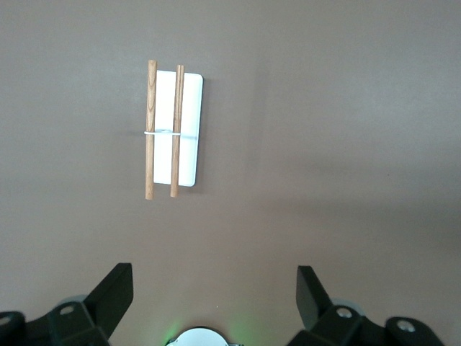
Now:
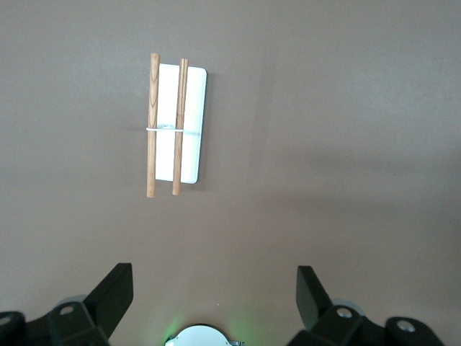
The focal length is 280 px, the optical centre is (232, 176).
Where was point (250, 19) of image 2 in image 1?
[244, 27]
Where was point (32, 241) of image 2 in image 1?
[32, 245]
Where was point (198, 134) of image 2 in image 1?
[195, 138]
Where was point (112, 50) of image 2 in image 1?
[111, 58]
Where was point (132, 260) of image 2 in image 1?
[132, 261]
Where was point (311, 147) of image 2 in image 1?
[306, 149]
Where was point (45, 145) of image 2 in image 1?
[46, 150]
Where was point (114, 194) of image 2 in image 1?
[114, 198]
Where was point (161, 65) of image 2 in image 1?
[159, 71]
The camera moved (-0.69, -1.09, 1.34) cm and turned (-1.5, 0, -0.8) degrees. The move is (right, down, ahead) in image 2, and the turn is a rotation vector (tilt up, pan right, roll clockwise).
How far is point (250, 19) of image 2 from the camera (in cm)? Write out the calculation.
In image 1: (244, 27)
Lens distortion: small
Corrected for the turn = (244, 27) rotated by (1.5, 0, 0.8) degrees = (246, 18)
Disparity in x = 246 − 250 = -4 px, too small to triangulate
Estimated depth ≈ 54.6 cm
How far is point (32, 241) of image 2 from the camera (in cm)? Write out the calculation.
In image 1: (32, 245)
Lens distortion: small
Corrected for the turn = (32, 245) rotated by (1.5, 0, 0.8) degrees = (32, 234)
Disparity in y = 234 − 241 = -7 px, too small to triangulate
Estimated depth ≈ 66.5 cm
